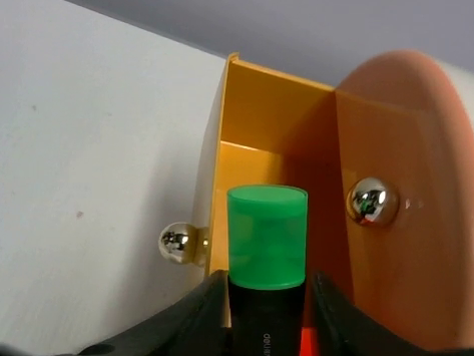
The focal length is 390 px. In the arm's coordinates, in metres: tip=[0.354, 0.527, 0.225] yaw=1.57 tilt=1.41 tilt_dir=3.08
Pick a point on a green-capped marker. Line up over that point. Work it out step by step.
Green-capped marker: pixel (268, 215)
Where the gripper would land: (268, 280)
Offset right in the picture: about -0.012 m
Offset up in the picture: about 0.007 m
Picture right, in the arm's axes = (cos(yaw), sin(yaw)) = (cos(1.57), sin(1.57)) = (0.001, 1.000)
Picture up, in the arm's axes = (-sin(yaw), cos(yaw)) = (-1.000, 0.001)
Move = offset right * picture right + offset up * picture up = -0.012 * (0.001, 1.000) + 0.007 * (-1.000, 0.001) = (-0.007, -0.012) m
Goal = tip + move = (0.354, 0.527) + (-0.007, -0.012) = (0.347, 0.515) m
Length of the move = sqrt((-0.007)^2 + (-0.012)^2) = 0.014 m
Already lined up (within 0.02 m)? 0.014 < 0.02, so yes
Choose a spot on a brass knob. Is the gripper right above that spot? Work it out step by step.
Brass knob: pixel (182, 243)
Where the gripper would land: (268, 280)
Offset right in the picture: about -0.029 m
Offset up in the picture: about 0.039 m
Picture right, in the arm's axes = (cos(yaw), sin(yaw)) = (cos(1.57), sin(1.57)) = (0.001, 1.000)
Picture up, in the arm's axes = (-sin(yaw), cos(yaw)) = (-1.000, 0.001)
Move = offset right * picture right + offset up * picture up = -0.029 * (0.001, 1.000) + 0.039 * (-1.000, 0.001) = (-0.039, -0.029) m
Goal = tip + move = (0.354, 0.527) + (-0.039, -0.029) = (0.315, 0.498) m
Length of the move = sqrt((-0.039)^2 + (-0.029)^2) = 0.049 m
Lined up (within 0.02 m)? 0.049 >= 0.02, so no
